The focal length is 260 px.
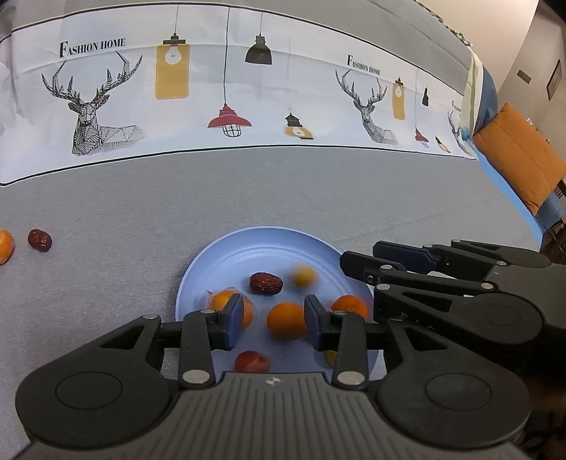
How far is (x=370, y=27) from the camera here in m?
0.49

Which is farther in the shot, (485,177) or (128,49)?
(485,177)

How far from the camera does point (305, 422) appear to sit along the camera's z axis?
46 millimetres

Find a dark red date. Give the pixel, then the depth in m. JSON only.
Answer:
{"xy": [265, 283], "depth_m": 0.249}

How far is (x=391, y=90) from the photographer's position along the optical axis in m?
0.63

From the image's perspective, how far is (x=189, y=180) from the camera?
13.37 inches

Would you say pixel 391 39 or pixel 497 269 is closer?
pixel 497 269

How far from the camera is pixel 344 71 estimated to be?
536 mm

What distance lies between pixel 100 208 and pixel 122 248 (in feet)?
0.23

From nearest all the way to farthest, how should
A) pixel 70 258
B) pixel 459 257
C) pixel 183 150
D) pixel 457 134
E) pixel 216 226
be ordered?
pixel 459 257
pixel 70 258
pixel 216 226
pixel 183 150
pixel 457 134

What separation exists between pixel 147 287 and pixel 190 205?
12.1 cm

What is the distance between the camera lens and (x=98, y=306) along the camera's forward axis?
203 millimetres

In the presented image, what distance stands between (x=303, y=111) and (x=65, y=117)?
1.558 ft

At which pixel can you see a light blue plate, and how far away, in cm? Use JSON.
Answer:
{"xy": [248, 238], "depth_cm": 27.9}

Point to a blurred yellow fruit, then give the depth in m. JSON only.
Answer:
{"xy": [305, 277], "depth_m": 0.277}

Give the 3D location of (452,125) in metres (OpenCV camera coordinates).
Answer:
(0.757, -0.475, 0.861)

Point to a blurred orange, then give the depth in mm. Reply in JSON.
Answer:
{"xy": [286, 320], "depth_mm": 225}

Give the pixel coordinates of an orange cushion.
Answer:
(520, 159)

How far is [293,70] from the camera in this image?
0.48 meters

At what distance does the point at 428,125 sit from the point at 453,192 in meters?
0.34

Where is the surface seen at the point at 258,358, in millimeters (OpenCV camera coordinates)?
(-13, 98, 196)

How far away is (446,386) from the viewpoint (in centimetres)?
4.8

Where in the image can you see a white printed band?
(226,106)
